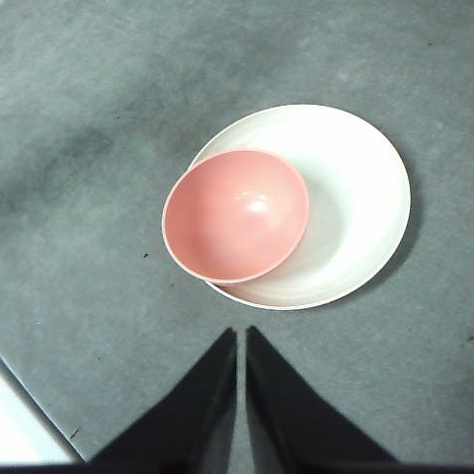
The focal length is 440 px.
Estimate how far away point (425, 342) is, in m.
0.330
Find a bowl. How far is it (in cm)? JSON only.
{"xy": [236, 211], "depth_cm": 40.6}
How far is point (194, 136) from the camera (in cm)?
47.3
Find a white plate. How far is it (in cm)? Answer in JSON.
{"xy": [351, 167], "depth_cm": 40.2}
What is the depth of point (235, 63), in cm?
50.6
